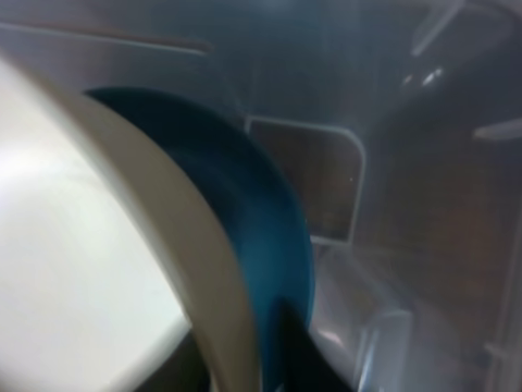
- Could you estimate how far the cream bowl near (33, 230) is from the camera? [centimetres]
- 13 centimetres
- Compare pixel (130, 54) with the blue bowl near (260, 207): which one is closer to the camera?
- The blue bowl near (260, 207)
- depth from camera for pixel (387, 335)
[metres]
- 0.22 metres
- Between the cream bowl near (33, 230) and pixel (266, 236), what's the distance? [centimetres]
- 9 centimetres
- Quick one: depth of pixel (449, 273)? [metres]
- 0.22 metres
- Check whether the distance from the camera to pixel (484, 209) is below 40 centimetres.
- Yes
